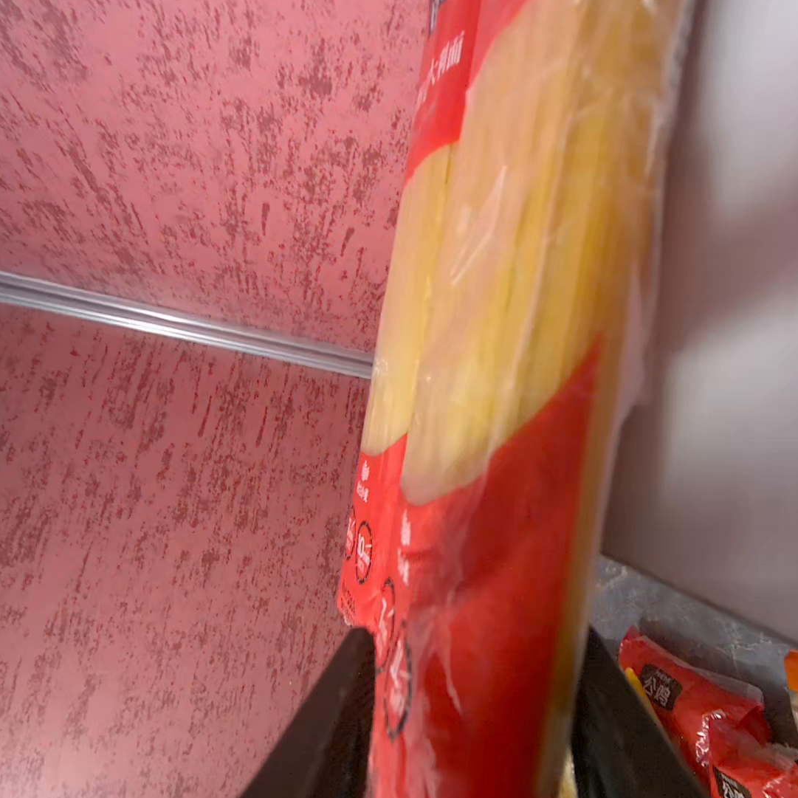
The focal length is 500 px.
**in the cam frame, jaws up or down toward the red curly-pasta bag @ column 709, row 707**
down

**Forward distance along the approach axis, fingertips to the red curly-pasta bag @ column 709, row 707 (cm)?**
~18.7 centimeters

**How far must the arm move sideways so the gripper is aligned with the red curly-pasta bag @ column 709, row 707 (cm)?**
right: 20.7 centimeters

